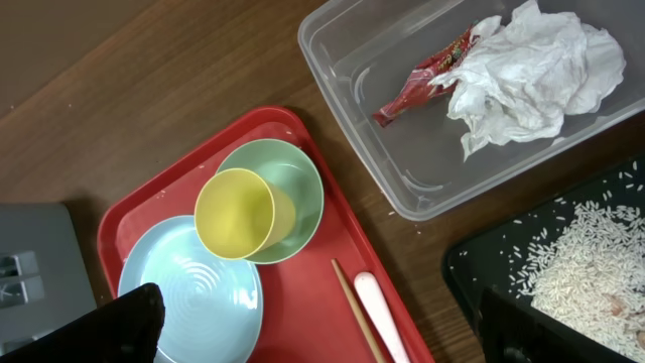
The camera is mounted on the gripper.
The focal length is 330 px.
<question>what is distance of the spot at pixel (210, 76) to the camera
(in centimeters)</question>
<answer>40.5</answer>
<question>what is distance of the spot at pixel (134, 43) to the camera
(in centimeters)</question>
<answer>44.6</answer>
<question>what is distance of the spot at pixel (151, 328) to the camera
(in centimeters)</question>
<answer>8.9</answer>
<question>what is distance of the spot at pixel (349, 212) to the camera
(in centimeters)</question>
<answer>31.7</answer>
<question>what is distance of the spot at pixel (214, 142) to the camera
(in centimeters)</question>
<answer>37.4</answer>
